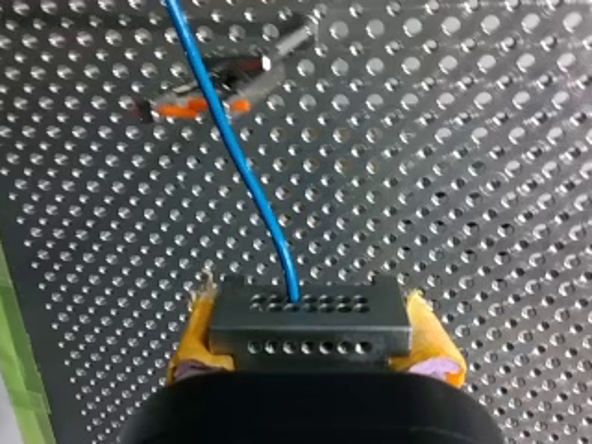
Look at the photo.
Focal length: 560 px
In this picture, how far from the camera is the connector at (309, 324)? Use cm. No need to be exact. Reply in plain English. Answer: From the lens, the connector at (309, 324) is about 11 centimeters away.
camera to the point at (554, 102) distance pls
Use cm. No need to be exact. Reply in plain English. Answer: Along the camera's viewing axis, the point at (554, 102) is 30 centimeters out.
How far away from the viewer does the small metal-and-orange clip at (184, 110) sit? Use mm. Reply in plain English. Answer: The z-distance from the camera to the small metal-and-orange clip at (184, 110) is 185 millimeters.
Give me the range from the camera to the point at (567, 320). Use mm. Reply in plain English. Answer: The point at (567, 320) lies at roughly 361 millimeters from the camera.
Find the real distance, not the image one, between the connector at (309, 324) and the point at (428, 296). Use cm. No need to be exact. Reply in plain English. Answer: Straight-line distance, the connector at (309, 324) to the point at (428, 296): 28 centimeters.
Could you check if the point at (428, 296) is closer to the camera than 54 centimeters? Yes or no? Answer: yes
